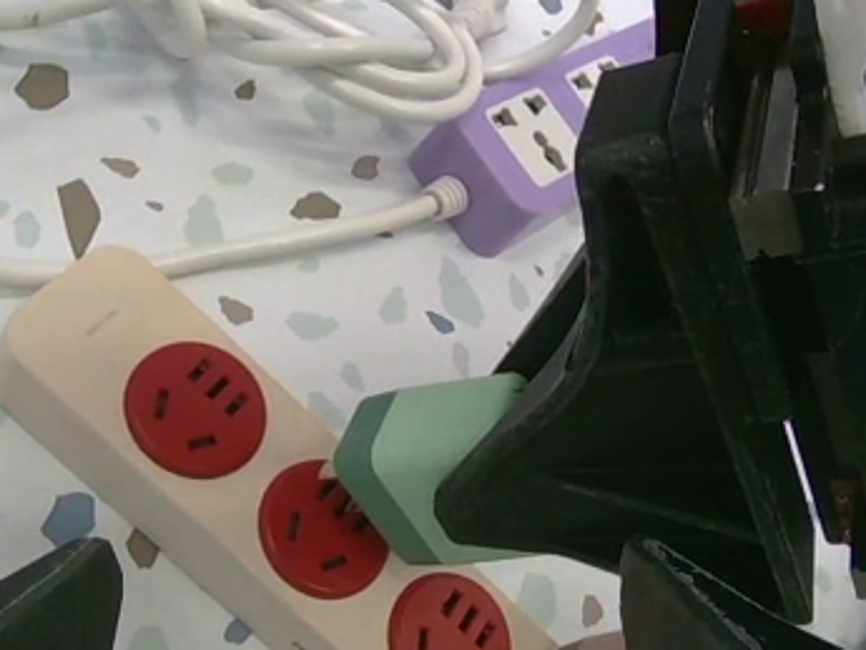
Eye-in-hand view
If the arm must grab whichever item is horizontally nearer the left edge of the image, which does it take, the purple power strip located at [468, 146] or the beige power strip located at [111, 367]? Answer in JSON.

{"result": "the beige power strip"}

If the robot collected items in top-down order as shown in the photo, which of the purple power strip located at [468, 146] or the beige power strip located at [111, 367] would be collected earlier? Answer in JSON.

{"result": "the purple power strip"}

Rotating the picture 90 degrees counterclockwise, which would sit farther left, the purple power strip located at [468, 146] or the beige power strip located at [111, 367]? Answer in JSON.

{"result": "the purple power strip"}

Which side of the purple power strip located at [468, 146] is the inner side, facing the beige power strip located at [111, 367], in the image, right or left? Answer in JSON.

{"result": "left"}

